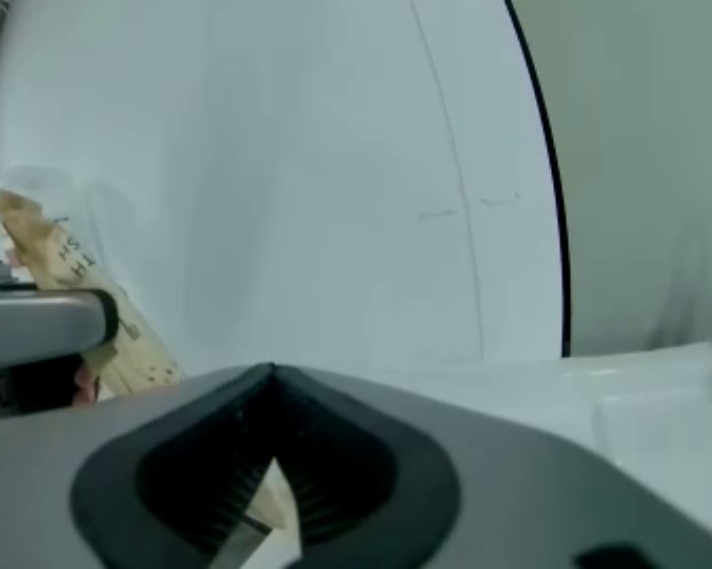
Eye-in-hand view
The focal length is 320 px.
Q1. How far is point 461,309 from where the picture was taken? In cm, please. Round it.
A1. About 40 cm.

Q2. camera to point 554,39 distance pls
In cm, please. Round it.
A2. About 33 cm.

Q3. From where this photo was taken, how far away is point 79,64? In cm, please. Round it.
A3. About 53 cm.

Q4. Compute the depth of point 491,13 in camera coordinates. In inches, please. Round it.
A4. About 10 in.

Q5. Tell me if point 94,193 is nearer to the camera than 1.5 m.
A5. Yep.

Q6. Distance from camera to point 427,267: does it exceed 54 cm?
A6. Nope.

